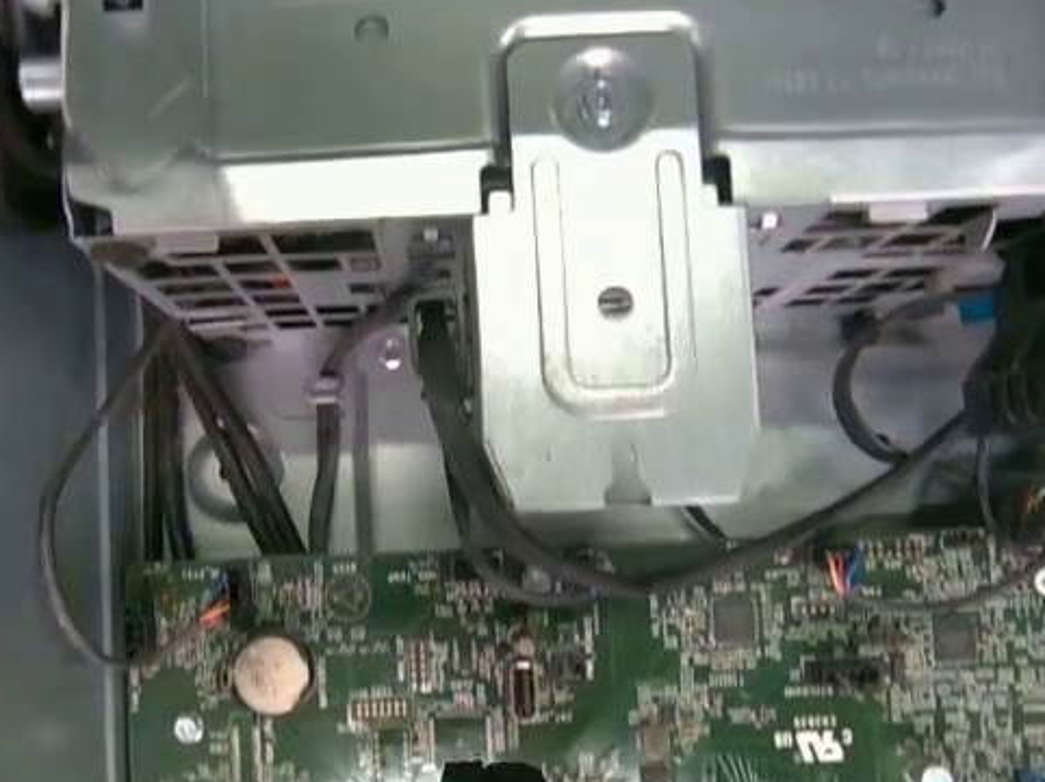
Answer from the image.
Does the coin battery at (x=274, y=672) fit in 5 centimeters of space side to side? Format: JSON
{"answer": true}
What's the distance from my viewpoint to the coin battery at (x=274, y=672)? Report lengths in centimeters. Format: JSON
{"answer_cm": 22.3}
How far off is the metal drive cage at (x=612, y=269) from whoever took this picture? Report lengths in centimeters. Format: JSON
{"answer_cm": 15.1}
